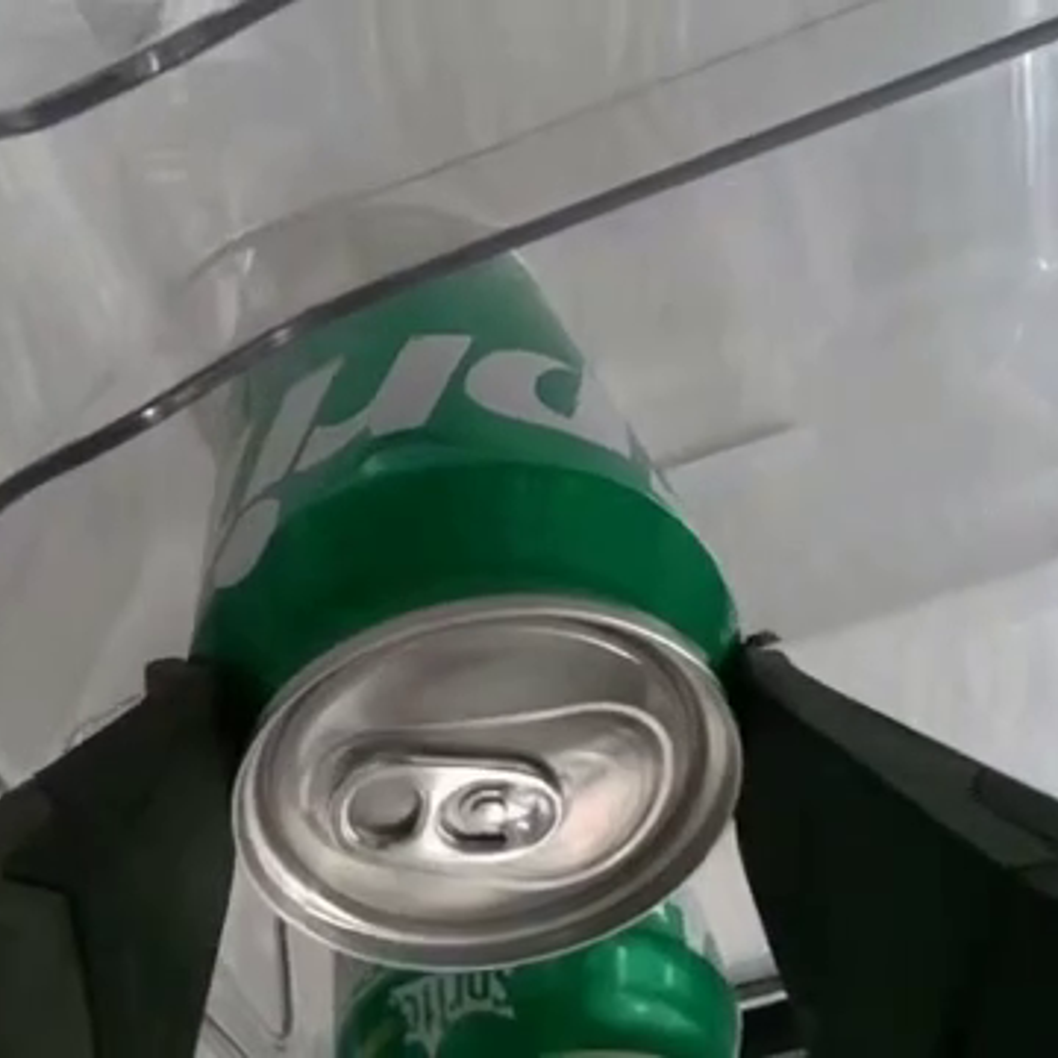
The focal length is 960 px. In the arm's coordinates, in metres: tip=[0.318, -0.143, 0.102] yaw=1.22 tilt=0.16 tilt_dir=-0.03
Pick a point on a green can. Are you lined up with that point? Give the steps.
Green can: pixel (471, 612)
Where the gripper would land: (488, 695)
Gap right in the picture ≈ -0.004 m
Gap up in the picture ≈ 0.020 m
Picture right, in the arm's axes = (cos(yaw), sin(yaw)) = (cos(1.22), sin(1.22)) = (0.344, 0.939)
Picture up, in the arm's axes = (-sin(yaw), cos(yaw)) = (-0.939, 0.344)
Move = gap right × picture right + gap up × picture up = -0.004 × (0.344, 0.939) + 0.020 × (-0.939, 0.344) = (-0.020, 0.003) m
Goal = tip + move = (0.318, -0.143) + (-0.020, 0.003) = (0.298, -0.140) m
Length of the move = √((-0.020)² + 0.003²) = 0.02022 m
Lined up (within 0.02 m)? 0.02022 ≥ 0.02, so no
